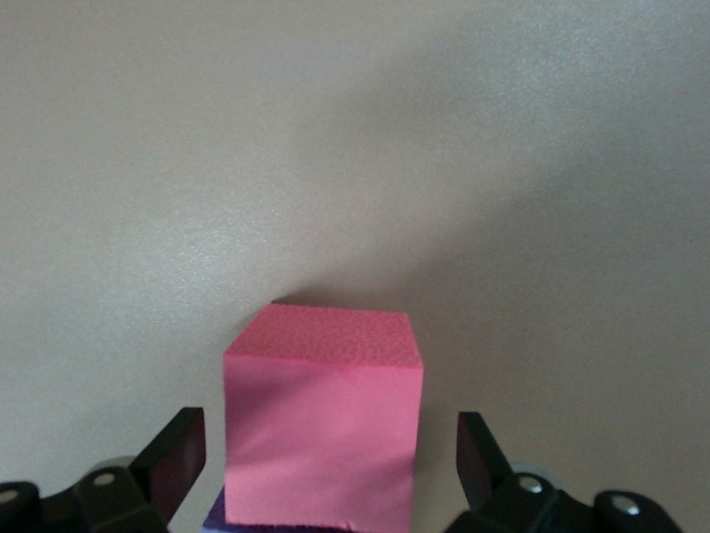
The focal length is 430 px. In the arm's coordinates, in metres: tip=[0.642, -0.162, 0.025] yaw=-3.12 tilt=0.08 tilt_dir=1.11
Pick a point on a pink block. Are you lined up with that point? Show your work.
Pink block: pixel (324, 426)
Where the gripper would land: (331, 433)
Gap right in the image ~ 0.001 m
Gap up in the image ~ 0.020 m
Image right, in the arm's axes = (cos(yaw), sin(yaw)) = (cos(-3.12), sin(-3.12)) = (-1.000, -0.022)
Image up, in the arm's axes = (-sin(yaw), cos(yaw)) = (0.022, -1.000)
Move = gap right * image right + gap up * image up = 0.001 * (-1.000, -0.022) + 0.020 * (0.022, -1.000) = (-0.001, -0.020) m
New position = tip + move = (0.642, -0.162) + (-0.001, -0.020) = (0.641, -0.182) m
Length of the move = sqrt((-0.001)**2 + (-0.020)**2) = 0.02002 m
Lined up (within 0.02 m)? 0.02002 >= 0.02, so no
